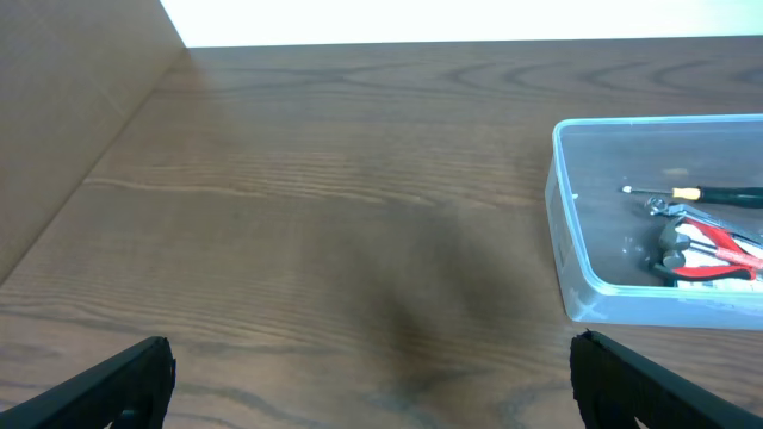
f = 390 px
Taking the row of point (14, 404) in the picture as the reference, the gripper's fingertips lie above it.
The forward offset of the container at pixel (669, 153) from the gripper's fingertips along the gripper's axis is 0.317 meters.
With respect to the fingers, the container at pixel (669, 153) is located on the right.
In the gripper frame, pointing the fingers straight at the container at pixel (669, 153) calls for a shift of 0.296 meters right and 0.044 meters down.
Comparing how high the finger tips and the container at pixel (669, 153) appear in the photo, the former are lower.
